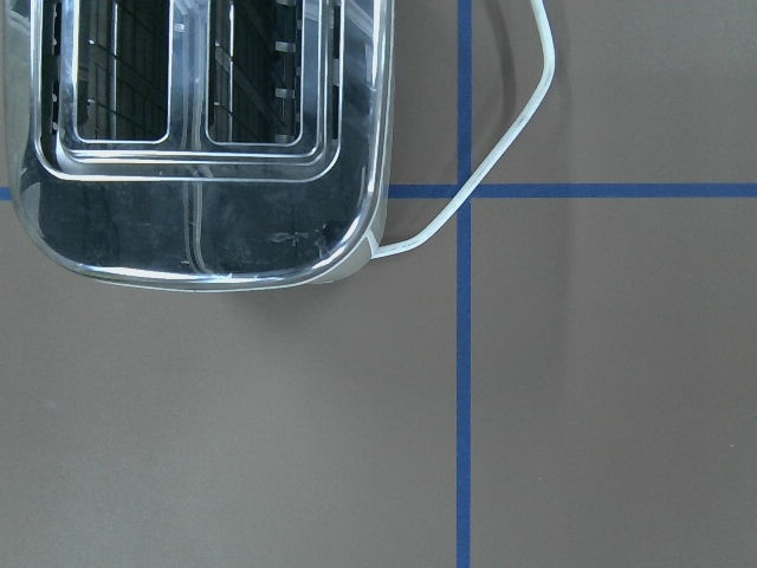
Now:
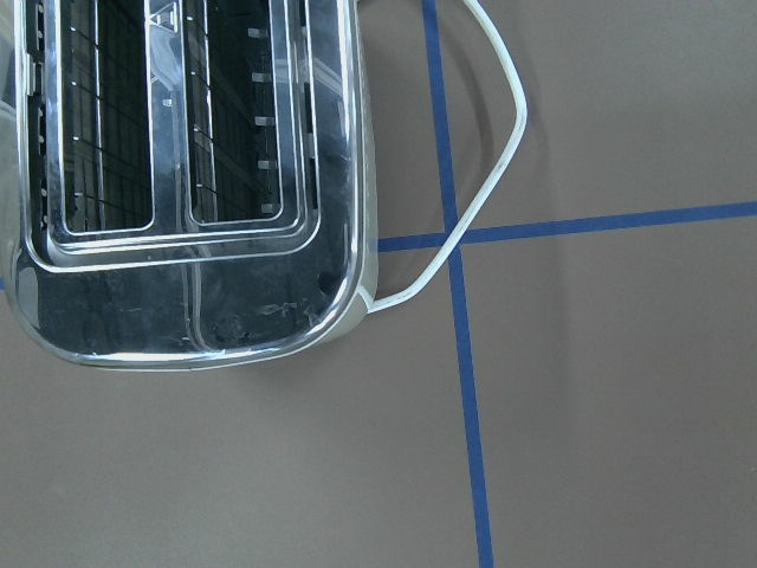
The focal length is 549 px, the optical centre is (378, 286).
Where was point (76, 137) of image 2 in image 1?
[91, 41]
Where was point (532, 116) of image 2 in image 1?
[559, 72]
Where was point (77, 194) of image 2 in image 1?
[89, 101]
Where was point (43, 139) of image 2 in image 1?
[57, 40]
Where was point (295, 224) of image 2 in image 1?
[312, 152]
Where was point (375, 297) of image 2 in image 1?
[380, 243]
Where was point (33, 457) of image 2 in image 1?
[27, 370]
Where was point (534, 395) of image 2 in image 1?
[527, 355]
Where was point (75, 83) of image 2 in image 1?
out of view
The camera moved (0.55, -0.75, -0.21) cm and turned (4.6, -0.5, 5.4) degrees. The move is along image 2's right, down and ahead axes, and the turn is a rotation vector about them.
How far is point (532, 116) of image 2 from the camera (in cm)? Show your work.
Same point in image 1: (559, 72)
Lens distortion: small
With the camera's turn undone = (559, 72) rotated by (-4.6, 0.5, -5.4) degrees = (541, 105)
Parallax in y = 105 - 116 = -11 px
Pixels from centre = 105 - 286 = -181 px
Depth = (focal length * move down - pixels from centre * move ahead) / parallax = (549 * (-0.75) - (-181) * (-0.21)) / (-11) = (-411.75 - 38.01) / (-11) = -449.76 / (-11) = 40.9 cm
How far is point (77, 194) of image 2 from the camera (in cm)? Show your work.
Same point in image 1: (89, 101)
Lens distortion: small
With the camera's turn undone = (89, 101) rotated by (-4.6, 0.5, -5.4) degrees = (88, 176)
Parallax in y = 176 - 194 = -18 px
Pixels from centre = 176 - 286 = -110 px
Depth = (focal length * move down - pixels from centre * move ahead) / parallax = (549 * (-0.75) - (-110) * (-0.21)) / (-18) = (-411.75 - 23.1) / (-18) = -434.85 / (-18) = 24.2 cm
